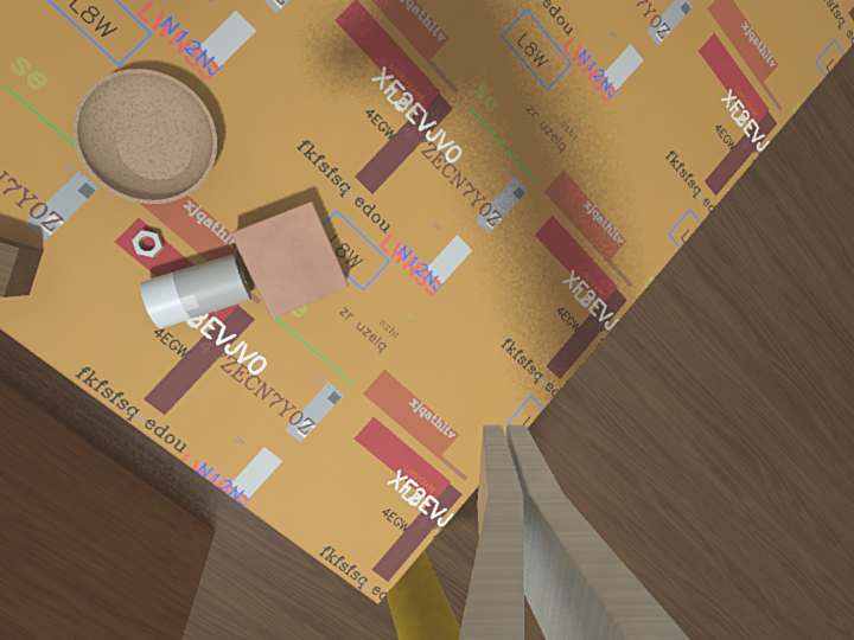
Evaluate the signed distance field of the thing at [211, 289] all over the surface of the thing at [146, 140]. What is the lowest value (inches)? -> 1.7 inches
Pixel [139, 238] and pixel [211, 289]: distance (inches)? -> 2.5 inches
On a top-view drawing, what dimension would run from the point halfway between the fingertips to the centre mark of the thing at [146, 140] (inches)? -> 7.1 inches
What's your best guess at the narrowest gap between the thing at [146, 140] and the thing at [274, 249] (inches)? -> 1.4 inches
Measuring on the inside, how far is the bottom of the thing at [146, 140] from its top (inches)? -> 0.8 inches
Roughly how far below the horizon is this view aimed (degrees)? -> 75 deg
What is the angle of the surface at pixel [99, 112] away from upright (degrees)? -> 40 deg
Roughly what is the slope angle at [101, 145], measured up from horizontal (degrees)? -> 43 deg
